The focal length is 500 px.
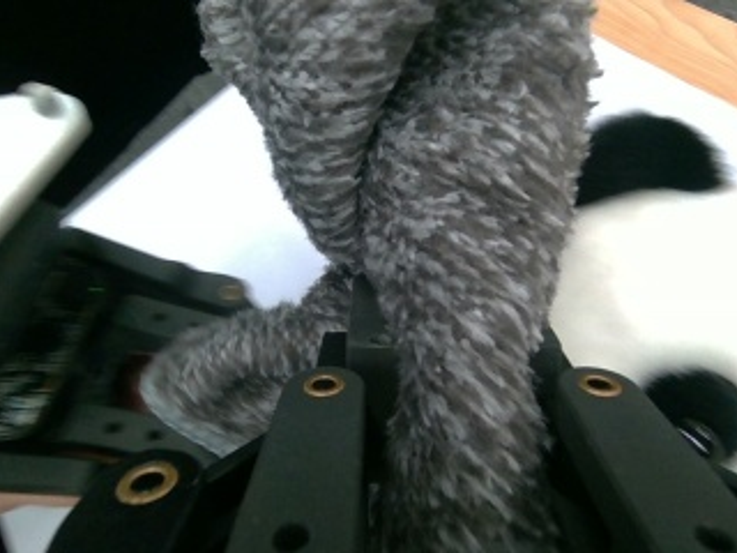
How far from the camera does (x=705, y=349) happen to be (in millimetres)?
240

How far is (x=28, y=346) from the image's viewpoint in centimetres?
12.0

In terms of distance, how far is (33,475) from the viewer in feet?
0.376

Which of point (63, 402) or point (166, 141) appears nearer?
point (63, 402)

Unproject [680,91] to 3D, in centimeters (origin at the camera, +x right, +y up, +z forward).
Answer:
(19.5, 11.6, 30.2)

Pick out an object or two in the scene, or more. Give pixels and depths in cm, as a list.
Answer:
- panda toy (685, 300): 25.2 cm

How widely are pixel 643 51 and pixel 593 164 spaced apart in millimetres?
117

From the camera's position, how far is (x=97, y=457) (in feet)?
0.397

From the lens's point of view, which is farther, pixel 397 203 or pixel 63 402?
pixel 63 402

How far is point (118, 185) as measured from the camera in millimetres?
409

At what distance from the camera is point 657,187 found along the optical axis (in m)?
0.281

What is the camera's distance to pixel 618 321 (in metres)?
0.258

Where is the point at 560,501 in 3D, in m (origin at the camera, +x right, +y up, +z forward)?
(0.026, -0.031, 0.067)

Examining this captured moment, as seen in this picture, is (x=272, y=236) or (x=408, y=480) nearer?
(x=408, y=480)

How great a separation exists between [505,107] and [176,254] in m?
0.327

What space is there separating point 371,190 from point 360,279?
0.018m

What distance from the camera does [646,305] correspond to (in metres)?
0.257

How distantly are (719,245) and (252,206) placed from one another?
29.1 cm
